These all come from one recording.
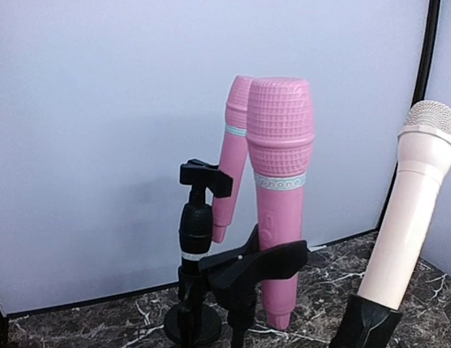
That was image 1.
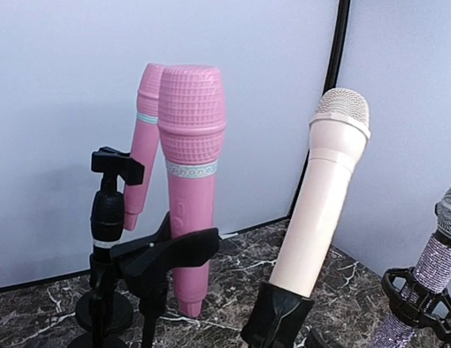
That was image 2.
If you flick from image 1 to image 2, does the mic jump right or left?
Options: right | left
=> left
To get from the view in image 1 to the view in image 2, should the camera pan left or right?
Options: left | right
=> right
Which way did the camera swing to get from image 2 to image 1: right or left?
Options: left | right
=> left
